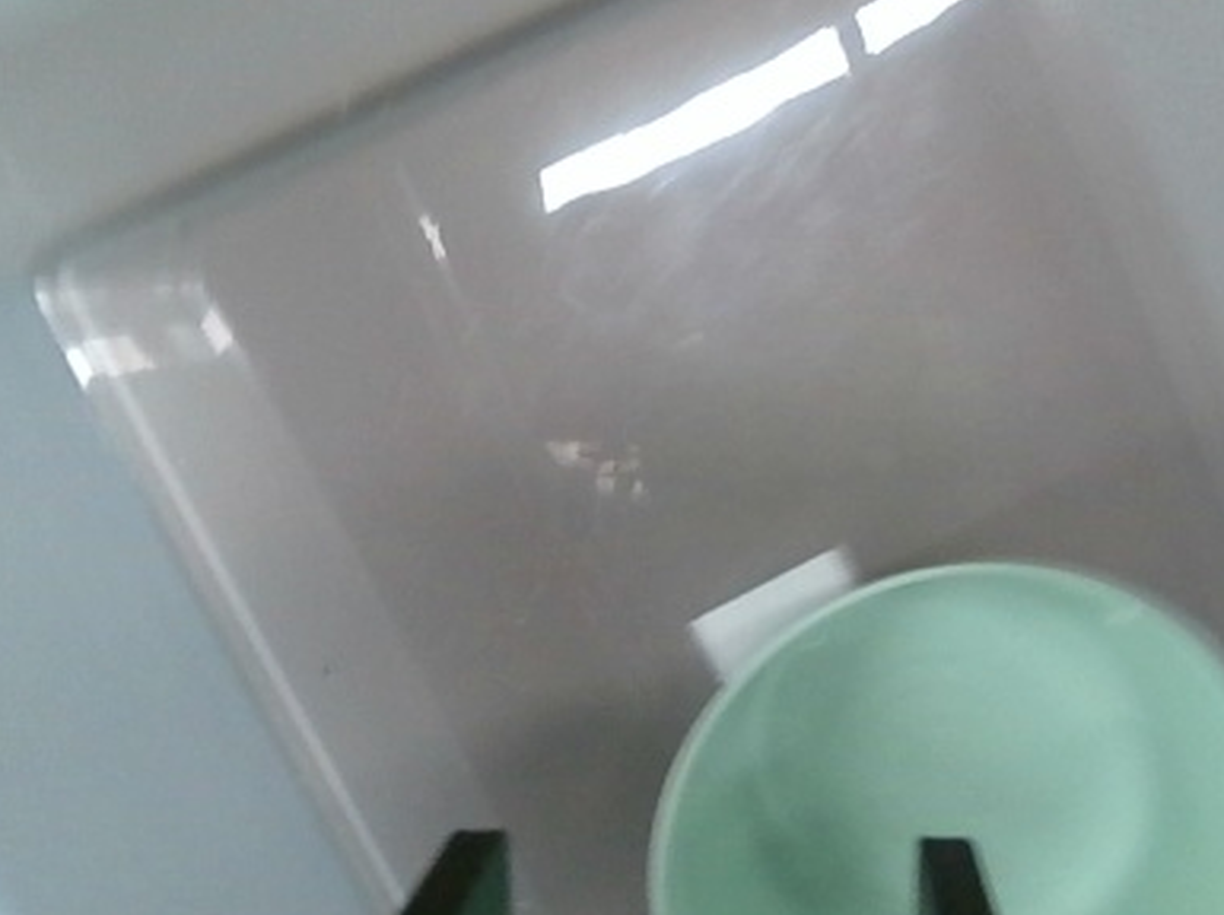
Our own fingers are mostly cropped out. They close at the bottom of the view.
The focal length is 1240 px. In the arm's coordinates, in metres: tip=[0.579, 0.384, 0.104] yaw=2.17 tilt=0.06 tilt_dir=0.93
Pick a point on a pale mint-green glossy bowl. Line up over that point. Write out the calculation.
Pale mint-green glossy bowl: pixel (1028, 710)
Spot straight below the gripper: (732, 635)
Gap right in the image ≈ 0.066 m
Gap up in the image ≈ -0.020 m
Image right, in the arm's axes = (cos(yaw), sin(yaw)) = (cos(2.17), sin(2.17)) = (-0.564, 0.826)
Image up, in the arm's axes = (-sin(yaw), cos(yaw)) = (-0.826, -0.564)
Move = gap right × image right + gap up × image up = 0.066 × (-0.564, 0.826) + (-0.020) × (-0.826, -0.564) = (-0.021, 0.066) m
Goal = tip + move = (0.579, 0.384) + (-0.021, 0.066) = (0.558, 0.450) m
Distance to move = √((-0.021)² + 0.066²) = 0.069 m
Lined up to begin with (within 0.02 m)? 0.069 ≥ 0.02, so no
